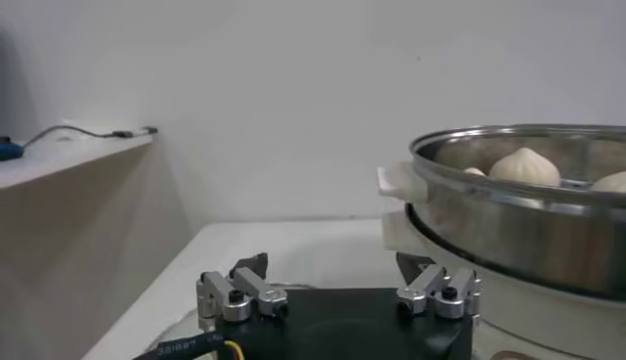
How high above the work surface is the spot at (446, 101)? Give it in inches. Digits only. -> 9.4
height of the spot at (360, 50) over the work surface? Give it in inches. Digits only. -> 13.4
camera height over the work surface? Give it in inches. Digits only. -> 11.8
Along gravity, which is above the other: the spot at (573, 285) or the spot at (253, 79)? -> spot at (253, 79)
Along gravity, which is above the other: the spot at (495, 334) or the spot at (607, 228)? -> spot at (607, 228)
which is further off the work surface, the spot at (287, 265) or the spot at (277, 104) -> spot at (277, 104)
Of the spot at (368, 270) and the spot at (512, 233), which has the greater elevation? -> spot at (512, 233)
